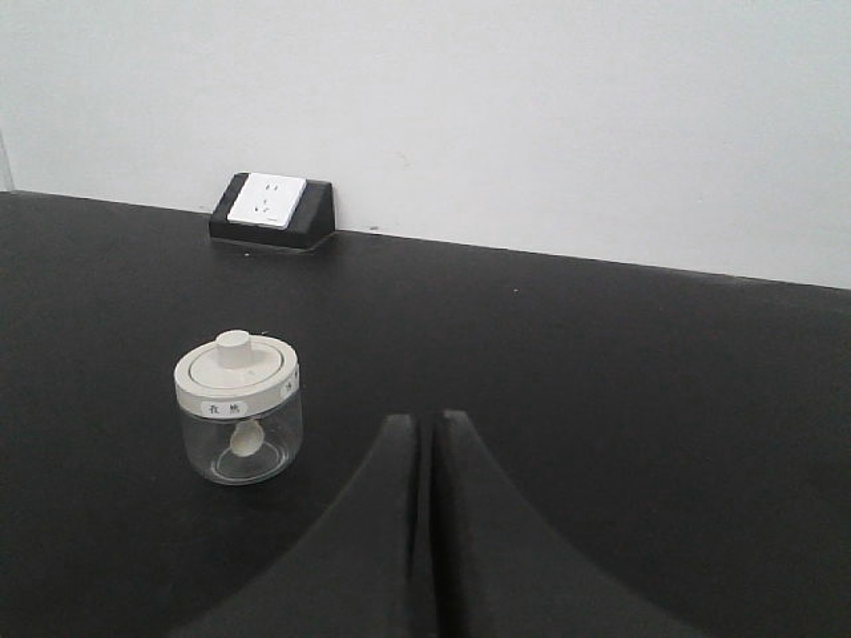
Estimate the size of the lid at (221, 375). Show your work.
Actual size ≈ 7.7 cm
Opposite edges: (176, 381), (297, 366)
Apparent size = √((297 − 176)² + (381 − 366)²) = 122 px
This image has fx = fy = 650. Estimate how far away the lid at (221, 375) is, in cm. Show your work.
Depth = focal length × actual size ÷ apparent size = 650 × 7.7 ÷ 122 = 41.0 cm
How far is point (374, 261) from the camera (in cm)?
82.1
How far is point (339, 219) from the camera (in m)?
0.922
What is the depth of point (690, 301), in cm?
73.0
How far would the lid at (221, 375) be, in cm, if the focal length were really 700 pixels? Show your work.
Depth = focal length × actual size ÷ apparent size = 700 × 7.7 ÷ 122 = 44.2 cm
